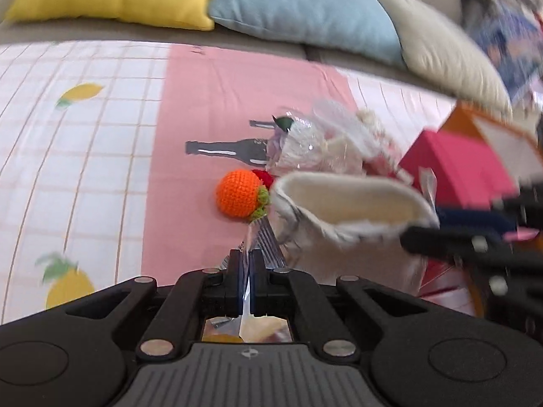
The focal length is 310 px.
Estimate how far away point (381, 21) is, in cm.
56.4
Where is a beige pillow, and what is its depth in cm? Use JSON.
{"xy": [439, 52], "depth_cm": 56.0}
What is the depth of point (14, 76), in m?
0.347
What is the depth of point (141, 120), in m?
0.341
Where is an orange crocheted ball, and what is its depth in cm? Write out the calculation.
Location: (237, 191)
Endpoints: (235, 216), (241, 169)
Size in the image = √((241 - 235)² + (216 - 169)²) = 47 px
Real size ≈ 4.2 cm
Depth = focal length · real size / size in the image = 310 · 4.2 / 47 = 27.7 cm
